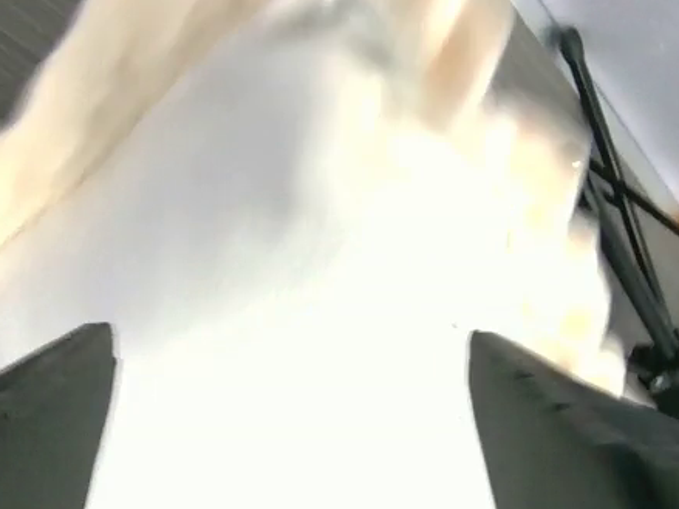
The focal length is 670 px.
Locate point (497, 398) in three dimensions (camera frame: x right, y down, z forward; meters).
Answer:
(0.029, 0.026, 0.124)

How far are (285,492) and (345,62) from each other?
0.261 metres

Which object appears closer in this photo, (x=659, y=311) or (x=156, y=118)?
(x=156, y=118)

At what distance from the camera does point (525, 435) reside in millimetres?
109

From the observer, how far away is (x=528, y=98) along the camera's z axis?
54.3 cm

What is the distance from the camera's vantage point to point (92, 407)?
0.421 ft

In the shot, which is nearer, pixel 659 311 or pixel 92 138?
pixel 92 138

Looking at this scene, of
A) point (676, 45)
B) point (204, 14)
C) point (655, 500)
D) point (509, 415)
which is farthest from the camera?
point (676, 45)

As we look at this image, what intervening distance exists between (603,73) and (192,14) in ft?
1.239

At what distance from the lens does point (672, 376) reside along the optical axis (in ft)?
2.056

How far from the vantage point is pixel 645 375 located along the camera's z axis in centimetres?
62.9

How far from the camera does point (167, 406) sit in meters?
0.364

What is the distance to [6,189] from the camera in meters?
0.338

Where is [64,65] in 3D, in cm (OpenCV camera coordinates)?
(-14.3, -9.8, 33.8)

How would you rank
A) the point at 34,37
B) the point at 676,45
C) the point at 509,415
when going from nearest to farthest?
the point at 509,415, the point at 34,37, the point at 676,45

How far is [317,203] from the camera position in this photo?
39.7cm

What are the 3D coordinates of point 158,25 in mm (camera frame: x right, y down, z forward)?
(-101, -127, 366)

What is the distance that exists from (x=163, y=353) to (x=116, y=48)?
168mm

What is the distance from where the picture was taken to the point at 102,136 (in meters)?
0.366

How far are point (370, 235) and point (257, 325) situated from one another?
0.295 feet

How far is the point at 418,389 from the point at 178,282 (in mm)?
180

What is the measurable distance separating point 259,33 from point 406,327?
206 mm

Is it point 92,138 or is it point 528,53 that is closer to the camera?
point 92,138
